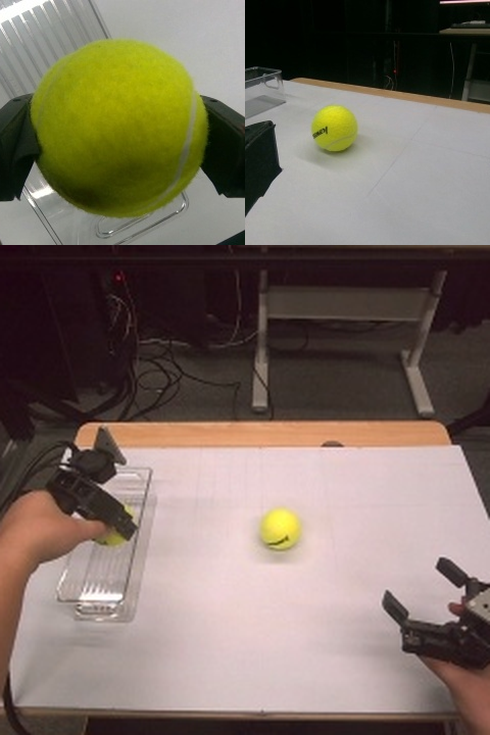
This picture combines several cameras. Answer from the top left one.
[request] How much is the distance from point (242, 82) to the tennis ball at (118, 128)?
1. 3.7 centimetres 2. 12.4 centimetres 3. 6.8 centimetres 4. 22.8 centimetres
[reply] 4.
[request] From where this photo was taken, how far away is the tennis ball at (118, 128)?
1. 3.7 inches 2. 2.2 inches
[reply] 2.
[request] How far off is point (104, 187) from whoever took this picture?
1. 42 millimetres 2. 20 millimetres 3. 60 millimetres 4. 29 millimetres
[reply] 3.
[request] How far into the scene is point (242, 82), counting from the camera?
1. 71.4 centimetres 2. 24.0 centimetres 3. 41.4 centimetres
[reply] 2.
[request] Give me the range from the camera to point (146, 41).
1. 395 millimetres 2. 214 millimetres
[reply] 2.
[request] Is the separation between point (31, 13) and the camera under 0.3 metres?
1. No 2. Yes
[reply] 2.
